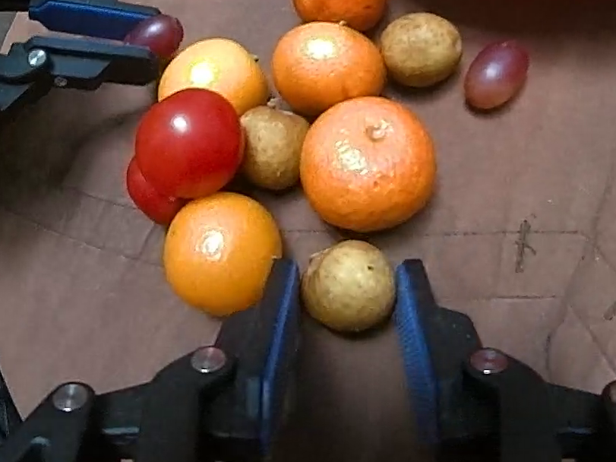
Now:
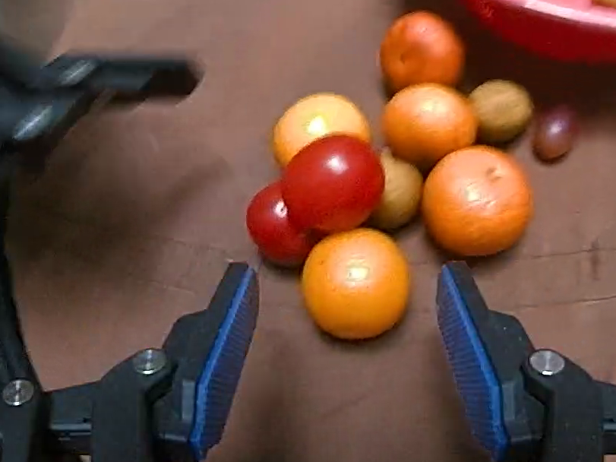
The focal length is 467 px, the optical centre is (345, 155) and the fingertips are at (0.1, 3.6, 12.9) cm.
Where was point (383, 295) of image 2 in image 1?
[236, 271]
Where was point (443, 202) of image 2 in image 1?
[311, 167]
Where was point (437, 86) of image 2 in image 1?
[331, 24]
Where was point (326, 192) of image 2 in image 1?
[170, 155]
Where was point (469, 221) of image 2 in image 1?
[338, 192]
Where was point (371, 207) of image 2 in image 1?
[230, 170]
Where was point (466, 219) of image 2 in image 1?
[334, 189]
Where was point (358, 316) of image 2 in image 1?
[210, 291]
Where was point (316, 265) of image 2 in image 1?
[171, 234]
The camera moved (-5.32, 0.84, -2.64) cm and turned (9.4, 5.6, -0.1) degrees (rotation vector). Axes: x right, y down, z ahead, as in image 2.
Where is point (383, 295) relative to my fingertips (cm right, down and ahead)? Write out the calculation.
In image 1: (236, 271)
Lens distortion: small
With the camera's turn undone = (236, 271) rotated by (-9.4, -5.6, 0.1) degrees = (178, 361)
Disparity in x = 178 - 383 = -205 px
Pixels from centre = 178 - 345 = -167 px
Depth = (focal length * move right - pixels from centre * move ahead) / disparity = (467 * (-5.32) - (-167) * (-2.64)) / (-205) = (-2484.44 - 440.88) / (-205) = -2925.32 / (-205) = 14.3 cm
Right of the camera: about 1.2 cm
Down from the camera: about 4.4 cm
From the fingertips = (right, down, depth) - fingertips = (1.2, 4.4, 14.3) - (0.1, 3.6, 12.9) = (1.1, 0.8, 1.4) cm
Between the fingers? maybe
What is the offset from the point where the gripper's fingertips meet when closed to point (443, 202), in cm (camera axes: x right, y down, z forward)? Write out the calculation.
In image 1: (311, 167)
Lens distortion: small
With the camera's turn undone = (311, 167) rotated by (-9.4, -5.6, 0.1) degrees = (263, 245)
Disparity in x = 263 - 443 = -180 px
Pixels from centre = 263 - 345 = -82 px
Depth = (focal length * move right - pixels from centre * move ahead) / disparity = (467 * (-5.32) - (-82) * (-2.64)) / (-180) = (-2484.44 - 216.48) / (-180) = -2700.92 / (-180) = 15.0 cm
Right of the camera = (x - centre x) * depth / focal length = (443 - 345) * 15.0 / 467 = 3.1 cm
Down from the camera = (y - centre y) * depth / focal length = (202 - 155) * 15.0 / 467 = 1.5 cm
From the fingertips = (right, down, depth) - fingertips = (3.1, 1.5, 15.0) - (0.1, 3.6, 12.9) = (3.0, -2.1, 2.1) cm
Between the fingers? no
